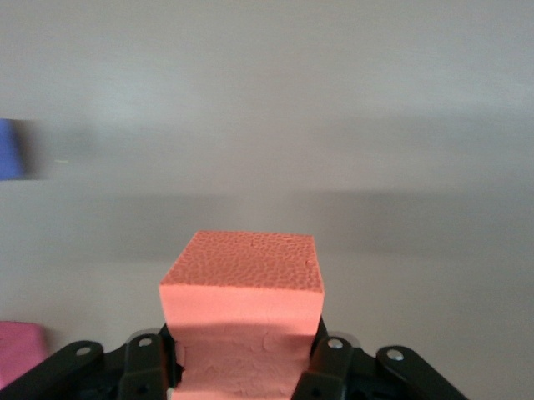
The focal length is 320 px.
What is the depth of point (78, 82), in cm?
30.4
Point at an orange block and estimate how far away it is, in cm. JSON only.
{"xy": [242, 293], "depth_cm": 11.6}
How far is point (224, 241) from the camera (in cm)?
15.7
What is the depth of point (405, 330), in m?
0.35
